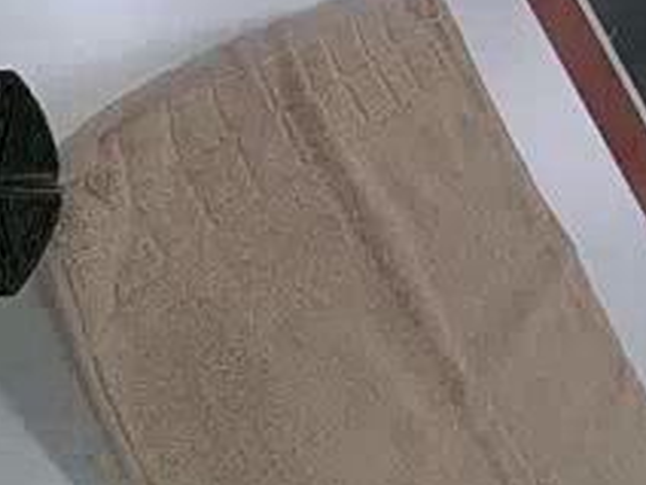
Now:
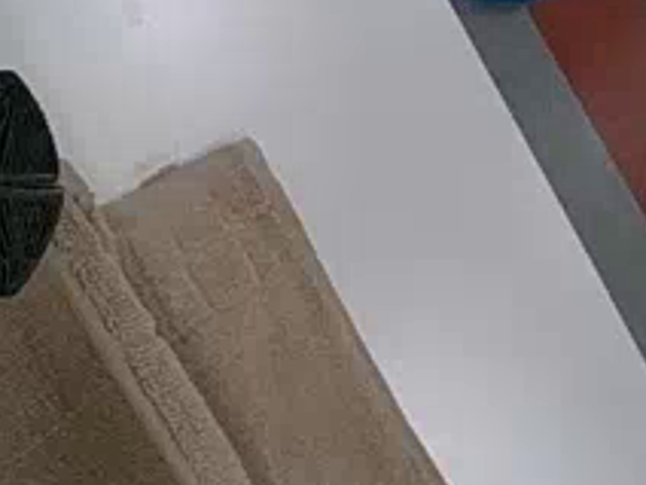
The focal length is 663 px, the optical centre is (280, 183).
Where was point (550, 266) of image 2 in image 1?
[592, 176]
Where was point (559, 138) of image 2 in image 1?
hidden
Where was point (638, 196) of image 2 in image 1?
hidden
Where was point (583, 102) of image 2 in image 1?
hidden
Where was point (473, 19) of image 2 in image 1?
out of view
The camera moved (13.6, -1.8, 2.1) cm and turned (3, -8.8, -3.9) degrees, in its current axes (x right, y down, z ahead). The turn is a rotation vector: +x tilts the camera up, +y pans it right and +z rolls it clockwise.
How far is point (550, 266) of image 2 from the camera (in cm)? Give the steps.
In image 1: (592, 176)
Lens distortion: small
Without the rotation = (592, 176) rotated by (-3, 8.8, 3.9) degrees = (726, 239)
Disparity in x = 726 - 550 = 176 px
Pixels from centre = 726 - 280 = 446 px
Depth = (focal length × move right - pixels from centre × move ahead) / disparity = (663 × 13.6 - 446 × 2.1) / 176 = (9016.8 - 936.6) / 176 = 8080.2 / 176 = 45.9 cm
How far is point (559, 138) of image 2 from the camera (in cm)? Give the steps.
In image 1: hidden, so can't triangulate
Estimated depth ≈ 192.9 cm
